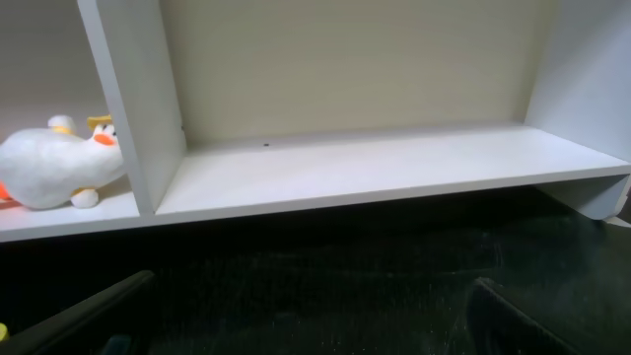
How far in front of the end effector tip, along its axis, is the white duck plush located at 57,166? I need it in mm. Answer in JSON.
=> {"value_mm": 179}
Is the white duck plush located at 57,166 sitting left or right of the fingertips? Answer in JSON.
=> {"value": "left"}
